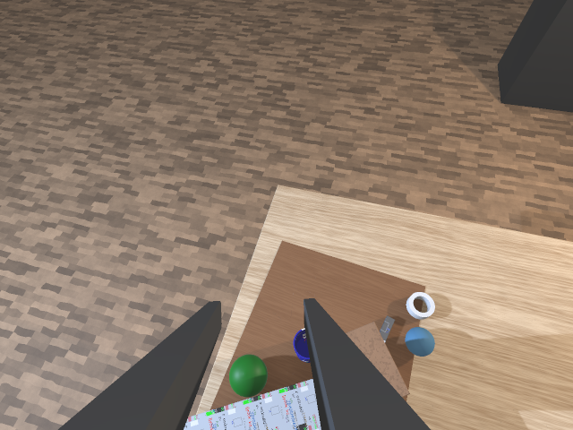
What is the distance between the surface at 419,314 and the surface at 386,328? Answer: 69 mm
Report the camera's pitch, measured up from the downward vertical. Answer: 31°
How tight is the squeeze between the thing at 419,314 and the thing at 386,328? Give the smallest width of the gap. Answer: 36 mm
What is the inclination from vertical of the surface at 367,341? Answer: 90°
